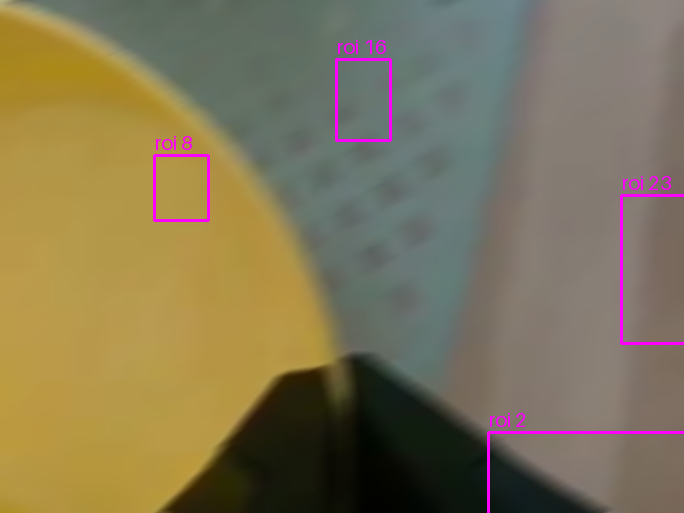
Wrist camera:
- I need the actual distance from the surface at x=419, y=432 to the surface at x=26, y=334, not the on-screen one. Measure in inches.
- about 3.5 inches
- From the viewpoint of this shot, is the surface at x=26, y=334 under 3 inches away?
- no
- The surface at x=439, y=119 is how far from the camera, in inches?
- about 6.9 inches
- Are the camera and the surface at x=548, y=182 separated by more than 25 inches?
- no
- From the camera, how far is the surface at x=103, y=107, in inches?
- about 4.8 inches
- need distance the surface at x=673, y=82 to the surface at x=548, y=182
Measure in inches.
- about 2.5 inches
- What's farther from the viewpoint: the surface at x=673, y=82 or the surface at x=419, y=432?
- the surface at x=673, y=82
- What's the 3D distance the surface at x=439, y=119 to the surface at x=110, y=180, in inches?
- about 3.2 inches
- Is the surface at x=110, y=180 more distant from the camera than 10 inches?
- no
